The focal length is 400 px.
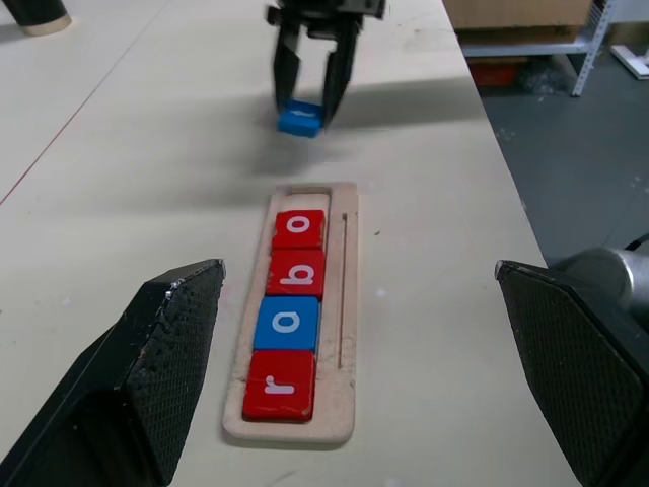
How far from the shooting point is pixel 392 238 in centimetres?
25.4

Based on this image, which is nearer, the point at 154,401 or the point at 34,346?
the point at 154,401

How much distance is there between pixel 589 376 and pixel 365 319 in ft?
0.50

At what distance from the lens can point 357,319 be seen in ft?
0.71

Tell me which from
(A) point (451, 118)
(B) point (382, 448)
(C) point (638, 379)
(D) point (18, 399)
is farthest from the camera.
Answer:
(A) point (451, 118)

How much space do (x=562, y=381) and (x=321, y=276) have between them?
15.9cm

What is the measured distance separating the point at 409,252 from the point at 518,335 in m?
0.15

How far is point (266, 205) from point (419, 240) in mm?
107

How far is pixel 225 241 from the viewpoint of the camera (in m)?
0.26

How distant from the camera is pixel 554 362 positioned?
0.253 ft

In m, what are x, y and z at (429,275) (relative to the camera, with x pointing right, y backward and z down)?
(0.062, -0.233, 0.017)

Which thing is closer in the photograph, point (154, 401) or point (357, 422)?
point (154, 401)

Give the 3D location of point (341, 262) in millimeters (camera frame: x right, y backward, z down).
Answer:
(11, -240, 10)

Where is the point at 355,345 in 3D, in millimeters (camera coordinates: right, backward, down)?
(16, -203, 50)

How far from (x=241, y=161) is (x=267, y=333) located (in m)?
0.16

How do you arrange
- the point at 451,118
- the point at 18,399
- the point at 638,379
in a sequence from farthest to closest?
the point at 451,118 → the point at 18,399 → the point at 638,379

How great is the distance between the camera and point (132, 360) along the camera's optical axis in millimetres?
61

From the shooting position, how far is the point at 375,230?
26.0 centimetres

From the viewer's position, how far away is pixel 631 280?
1.042 feet

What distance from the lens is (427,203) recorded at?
10.74 inches

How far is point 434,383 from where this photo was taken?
18.9 cm

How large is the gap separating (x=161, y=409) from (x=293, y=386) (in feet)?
0.40

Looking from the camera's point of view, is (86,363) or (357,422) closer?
(86,363)
